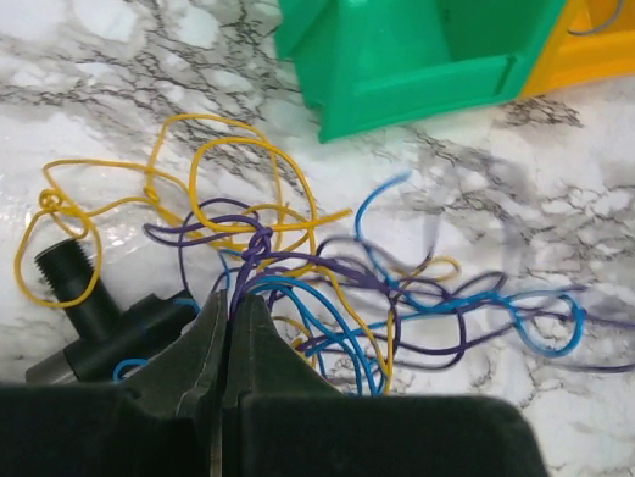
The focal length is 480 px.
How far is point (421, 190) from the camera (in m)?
0.27
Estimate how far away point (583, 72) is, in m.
0.27
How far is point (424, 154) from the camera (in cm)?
27.5
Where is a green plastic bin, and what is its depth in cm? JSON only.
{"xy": [395, 34], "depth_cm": 27.2}
